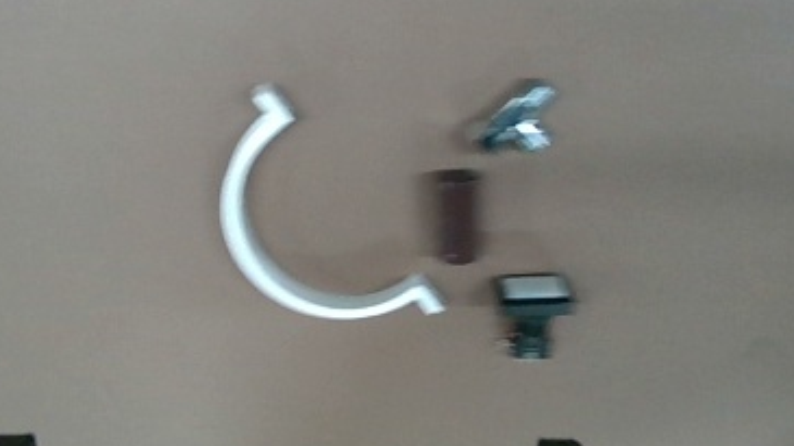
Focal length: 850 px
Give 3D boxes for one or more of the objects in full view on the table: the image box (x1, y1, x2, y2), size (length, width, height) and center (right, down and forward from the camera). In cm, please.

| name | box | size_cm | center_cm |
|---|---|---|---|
| dark brown cylinder | [433, 170, 481, 265] | [6.3, 3.0, 2.5] | [4.0, -0.6, 59.2] |

